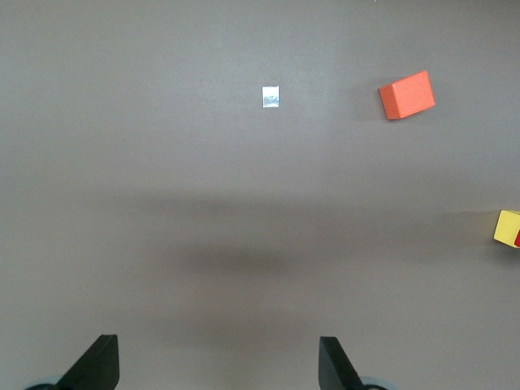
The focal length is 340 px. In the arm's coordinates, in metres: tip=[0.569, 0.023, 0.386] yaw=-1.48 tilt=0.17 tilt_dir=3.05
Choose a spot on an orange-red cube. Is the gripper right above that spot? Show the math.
Orange-red cube: pixel (409, 96)
Spot straight below the gripper: (241, 192)
Offset right in the picture ≈ 0.234 m
Offset up in the picture ≈ 0.138 m
Picture right, in the arm's axes = (cos(yaw), sin(yaw)) = (cos(-1.48), sin(-1.48)) = (0.091, -0.996)
Picture up, in the arm's axes = (-sin(yaw), cos(yaw)) = (0.996, 0.091)
Move = offset right × picture right + offset up × picture up = 0.234 × (0.091, -0.996) + 0.138 × (0.996, 0.091) = (0.159, -0.221) m
Target = tip + move = (0.569, 0.023) + (0.159, -0.221) = (0.728, -0.198) m
Distance to move = √(0.159² + (-0.221)²) = 0.272 m
Lined up (within 0.02 m)? 0.272 ≥ 0.02, so no
